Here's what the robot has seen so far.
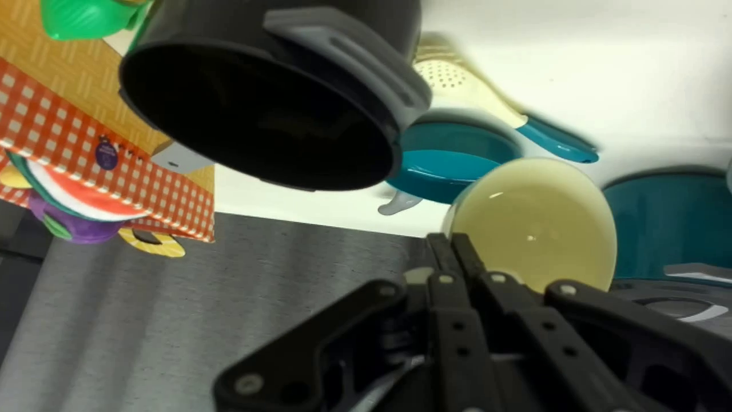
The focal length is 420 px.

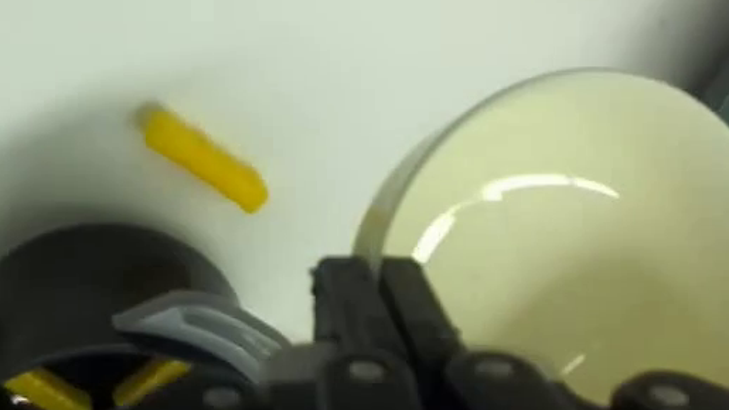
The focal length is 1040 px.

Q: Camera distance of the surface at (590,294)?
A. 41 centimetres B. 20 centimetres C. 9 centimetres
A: B. 20 centimetres
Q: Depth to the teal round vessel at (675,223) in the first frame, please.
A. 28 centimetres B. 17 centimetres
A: A. 28 centimetres
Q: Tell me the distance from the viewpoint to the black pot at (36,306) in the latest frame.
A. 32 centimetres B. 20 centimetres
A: A. 32 centimetres
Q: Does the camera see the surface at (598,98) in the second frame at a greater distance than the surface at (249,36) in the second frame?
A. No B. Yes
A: A. No
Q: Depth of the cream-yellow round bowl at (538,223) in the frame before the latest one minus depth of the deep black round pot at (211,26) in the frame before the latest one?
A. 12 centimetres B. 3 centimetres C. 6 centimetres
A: C. 6 centimetres
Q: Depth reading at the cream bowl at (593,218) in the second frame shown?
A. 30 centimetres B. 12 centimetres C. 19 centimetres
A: C. 19 centimetres
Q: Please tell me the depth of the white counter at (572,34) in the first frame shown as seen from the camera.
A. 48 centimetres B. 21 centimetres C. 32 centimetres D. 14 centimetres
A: B. 21 centimetres
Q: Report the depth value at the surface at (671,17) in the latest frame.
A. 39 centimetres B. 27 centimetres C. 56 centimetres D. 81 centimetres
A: A. 39 centimetres
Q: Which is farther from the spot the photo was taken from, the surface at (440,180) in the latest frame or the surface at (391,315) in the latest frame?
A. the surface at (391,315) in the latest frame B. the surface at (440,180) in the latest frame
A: B. the surface at (440,180) in the latest frame
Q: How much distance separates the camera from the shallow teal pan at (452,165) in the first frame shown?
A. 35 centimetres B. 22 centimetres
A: A. 35 centimetres
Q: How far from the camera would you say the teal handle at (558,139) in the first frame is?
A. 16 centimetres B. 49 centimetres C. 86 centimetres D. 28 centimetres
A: D. 28 centimetres
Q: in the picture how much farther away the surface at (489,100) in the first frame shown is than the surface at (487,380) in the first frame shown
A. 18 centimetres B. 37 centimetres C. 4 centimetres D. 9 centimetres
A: A. 18 centimetres
